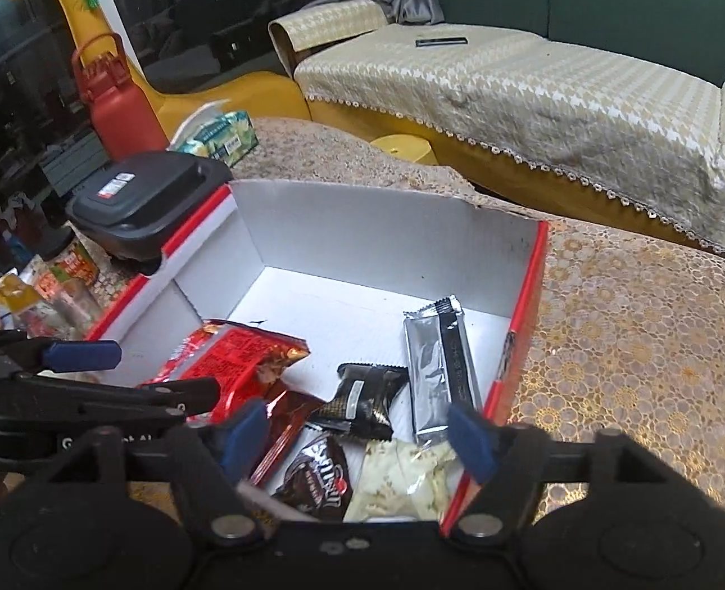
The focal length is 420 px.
The depth of the silver packet at pixel (x=438, y=370) is 28.4 centimetres.
From the brown packet at pixel (x=318, y=481) to the small black packet at pixel (x=365, y=400) it is 6.0 centimetres.
In camera coordinates, the red snack packet at pixel (x=231, y=359) has a depth of 26.4 centimetres.
Between the small black packet at pixel (x=365, y=400) and the pale packet at pixel (x=405, y=481), the one that lies farther from the camera is the small black packet.
